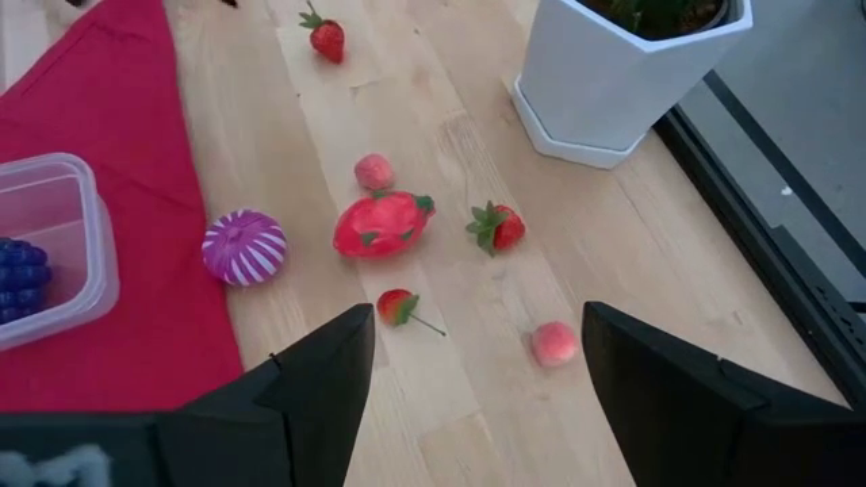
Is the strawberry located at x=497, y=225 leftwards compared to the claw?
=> No.
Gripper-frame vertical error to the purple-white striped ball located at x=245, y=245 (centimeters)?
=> Down 4.7 cm.
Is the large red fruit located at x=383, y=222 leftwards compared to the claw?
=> Yes.
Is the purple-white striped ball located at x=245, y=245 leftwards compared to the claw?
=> Yes.
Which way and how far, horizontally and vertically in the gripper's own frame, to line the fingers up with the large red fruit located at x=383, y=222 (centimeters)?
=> Left 4.7 cm, then down 3.6 cm.
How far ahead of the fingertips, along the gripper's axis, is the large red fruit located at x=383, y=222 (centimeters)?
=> Around 19.6 cm.
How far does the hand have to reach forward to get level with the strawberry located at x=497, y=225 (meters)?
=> Around 0.216 m.
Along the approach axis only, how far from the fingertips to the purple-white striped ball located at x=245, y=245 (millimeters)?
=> Around 179 mm.
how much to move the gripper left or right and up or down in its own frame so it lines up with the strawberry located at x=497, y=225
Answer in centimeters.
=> Right 3.5 cm, then down 4.5 cm.
